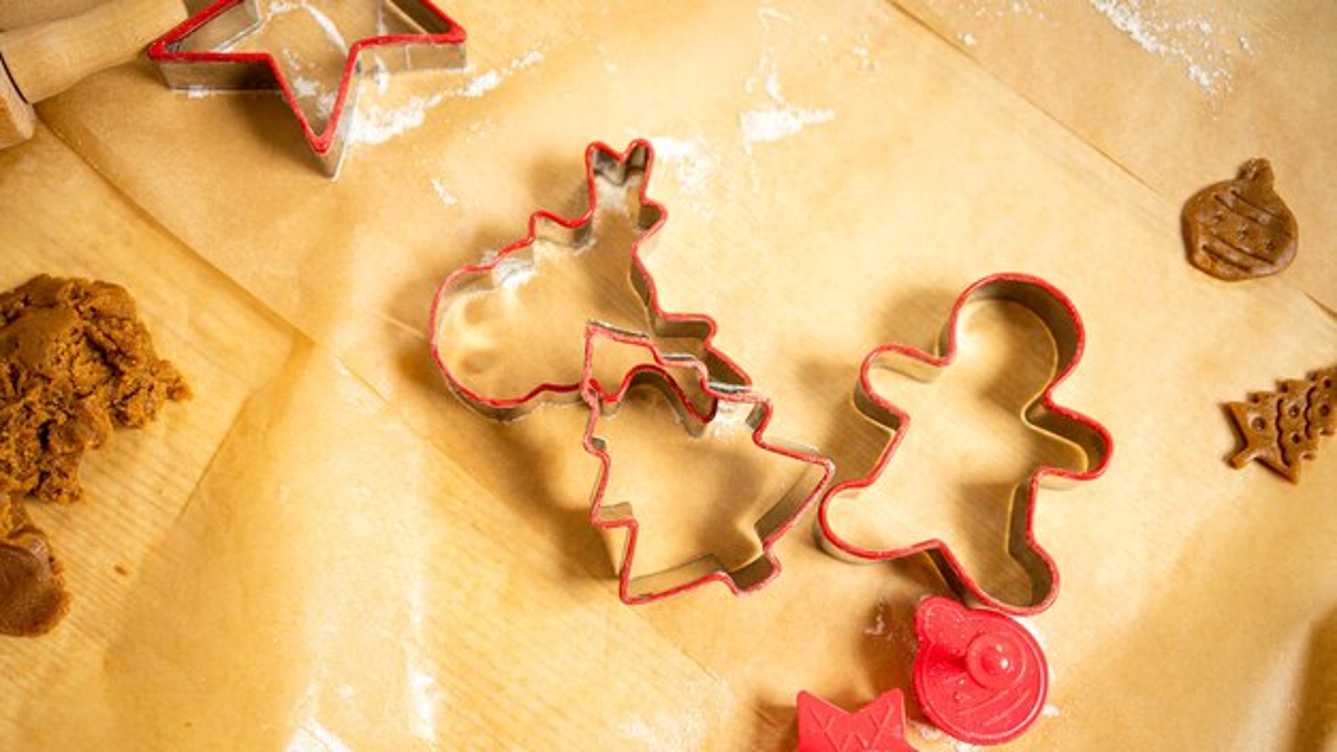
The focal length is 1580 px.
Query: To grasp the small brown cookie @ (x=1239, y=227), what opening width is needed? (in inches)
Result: 1.4 inches
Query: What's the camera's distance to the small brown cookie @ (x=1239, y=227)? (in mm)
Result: 473 millimeters
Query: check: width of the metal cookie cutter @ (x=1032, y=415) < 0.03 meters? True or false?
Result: false
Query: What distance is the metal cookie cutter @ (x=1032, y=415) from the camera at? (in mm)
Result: 452 millimeters
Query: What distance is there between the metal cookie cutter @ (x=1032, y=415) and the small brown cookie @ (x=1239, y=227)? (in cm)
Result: 9.0 centimeters
